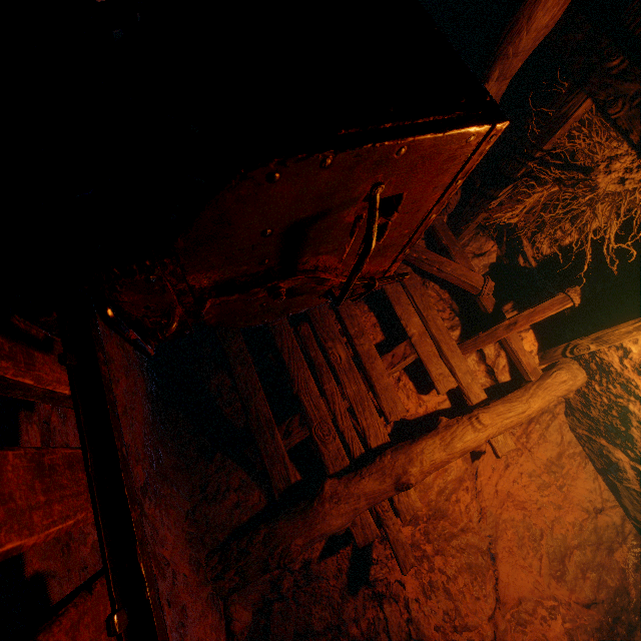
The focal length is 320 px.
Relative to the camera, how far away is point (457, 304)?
14.4ft

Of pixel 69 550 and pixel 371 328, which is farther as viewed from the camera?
pixel 371 328

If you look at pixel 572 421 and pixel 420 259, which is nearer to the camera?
pixel 420 259

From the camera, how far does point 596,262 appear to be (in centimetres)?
332

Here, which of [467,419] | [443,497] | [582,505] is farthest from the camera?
[582,505]

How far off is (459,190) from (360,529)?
4.00 metres

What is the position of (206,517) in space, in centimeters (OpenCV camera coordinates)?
(-97, 167, 272)

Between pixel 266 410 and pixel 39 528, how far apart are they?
2448 mm

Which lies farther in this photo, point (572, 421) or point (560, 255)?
point (572, 421)

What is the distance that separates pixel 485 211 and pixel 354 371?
202 cm

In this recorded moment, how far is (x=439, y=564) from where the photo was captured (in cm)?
338

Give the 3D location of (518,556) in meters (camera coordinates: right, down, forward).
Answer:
(2.23, 2.66, 3.62)

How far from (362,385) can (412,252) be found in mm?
1680

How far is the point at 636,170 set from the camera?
273 centimetres

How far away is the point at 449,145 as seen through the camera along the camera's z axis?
882 millimetres

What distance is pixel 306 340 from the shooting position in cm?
357

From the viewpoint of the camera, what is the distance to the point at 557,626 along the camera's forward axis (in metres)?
3.30

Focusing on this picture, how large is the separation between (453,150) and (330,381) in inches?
110

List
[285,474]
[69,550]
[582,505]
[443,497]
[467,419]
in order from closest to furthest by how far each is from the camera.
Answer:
[69,550] < [285,474] < [467,419] < [443,497] < [582,505]

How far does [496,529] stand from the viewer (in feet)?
12.1

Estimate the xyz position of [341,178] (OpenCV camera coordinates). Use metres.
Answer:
(0.05, -0.37, 0.83)

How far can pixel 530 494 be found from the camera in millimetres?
3910

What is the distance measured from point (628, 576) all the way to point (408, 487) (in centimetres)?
314
